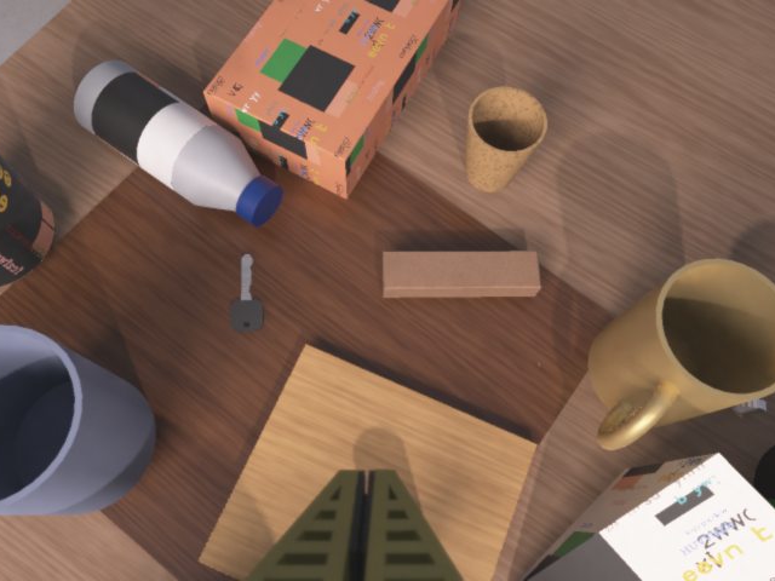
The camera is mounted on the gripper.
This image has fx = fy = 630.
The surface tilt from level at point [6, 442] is 90 deg.
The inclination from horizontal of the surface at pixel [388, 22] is 0 deg.
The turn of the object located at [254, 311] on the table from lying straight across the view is 86 deg.
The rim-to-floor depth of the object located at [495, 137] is 5.8 cm.
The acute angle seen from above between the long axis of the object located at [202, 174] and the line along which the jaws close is 35 deg.
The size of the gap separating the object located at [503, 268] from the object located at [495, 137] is 5.0 cm.
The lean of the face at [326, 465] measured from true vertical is 90 deg.
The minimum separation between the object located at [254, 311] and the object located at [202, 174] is 2.0 cm.
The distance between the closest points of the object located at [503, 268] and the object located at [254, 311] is 7.7 cm.
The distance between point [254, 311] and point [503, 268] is 15.9 cm.
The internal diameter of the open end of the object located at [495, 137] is 4.5 cm.
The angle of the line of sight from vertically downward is 20 deg.
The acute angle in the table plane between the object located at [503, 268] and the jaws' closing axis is 1 deg.
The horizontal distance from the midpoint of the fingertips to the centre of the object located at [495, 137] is 24.0 cm.
